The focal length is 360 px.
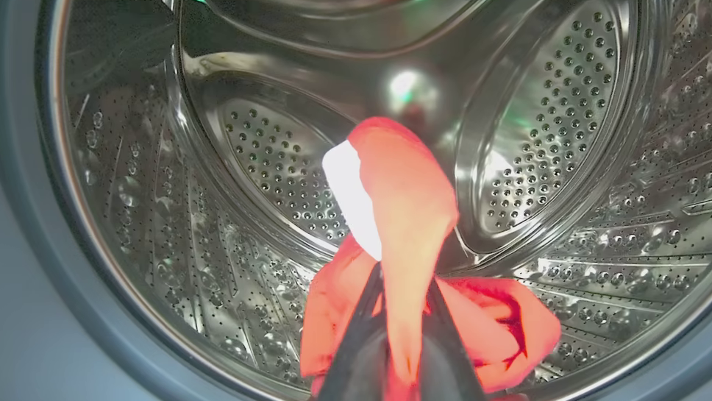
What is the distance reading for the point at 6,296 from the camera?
16.1 centimetres

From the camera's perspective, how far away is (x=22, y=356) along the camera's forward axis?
158 mm

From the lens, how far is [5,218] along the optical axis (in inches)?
6.58

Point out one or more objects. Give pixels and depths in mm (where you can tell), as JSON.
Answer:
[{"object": "perforated steel drum", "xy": [555, 101]}, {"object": "grey gasket", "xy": [4, 248], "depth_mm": 164}]

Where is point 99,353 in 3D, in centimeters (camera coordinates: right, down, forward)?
(-13.3, 8.0, 19.2)

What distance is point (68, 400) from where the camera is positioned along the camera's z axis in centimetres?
16.6

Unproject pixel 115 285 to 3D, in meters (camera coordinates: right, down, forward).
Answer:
(-0.142, 0.051, 0.225)

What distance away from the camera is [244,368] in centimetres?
24.1

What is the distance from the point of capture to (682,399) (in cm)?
12.6

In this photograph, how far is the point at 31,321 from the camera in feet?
0.552

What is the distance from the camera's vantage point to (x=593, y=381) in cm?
16.1
